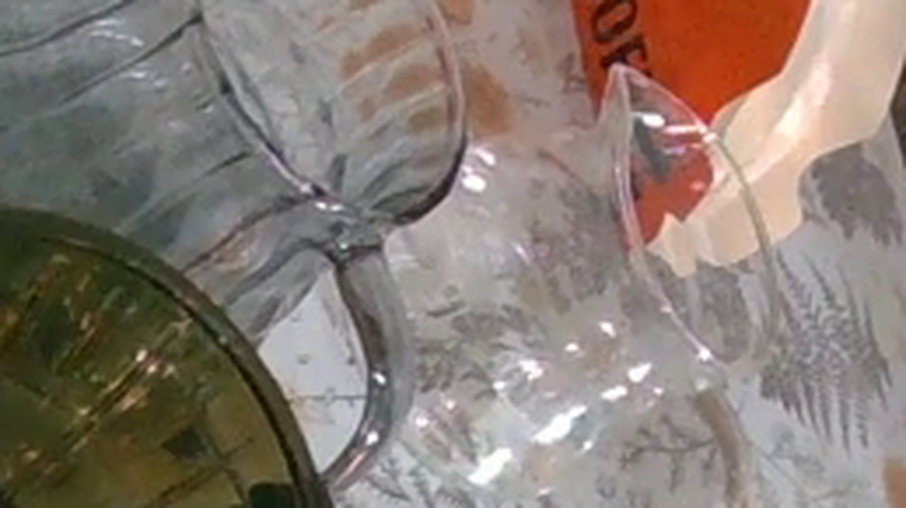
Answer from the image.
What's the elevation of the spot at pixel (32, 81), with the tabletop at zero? About 5.5 cm.
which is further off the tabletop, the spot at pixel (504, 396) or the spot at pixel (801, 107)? The spot at pixel (801, 107).
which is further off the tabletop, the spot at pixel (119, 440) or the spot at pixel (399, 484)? The spot at pixel (119, 440).
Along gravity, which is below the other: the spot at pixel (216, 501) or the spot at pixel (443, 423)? The spot at pixel (443, 423).
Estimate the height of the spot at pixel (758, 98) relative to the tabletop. About 7.2 cm.
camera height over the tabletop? About 24.8 cm.
